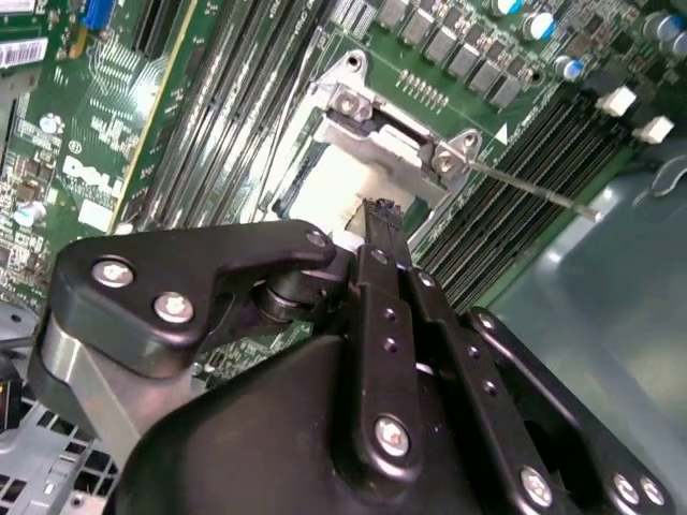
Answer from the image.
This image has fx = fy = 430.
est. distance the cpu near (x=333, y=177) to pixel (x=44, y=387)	0.122 m
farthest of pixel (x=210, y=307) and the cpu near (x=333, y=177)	the cpu near (x=333, y=177)
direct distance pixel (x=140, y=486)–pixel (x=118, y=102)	0.159 m
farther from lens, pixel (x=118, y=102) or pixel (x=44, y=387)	pixel (x=118, y=102)
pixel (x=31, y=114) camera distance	0.168 m
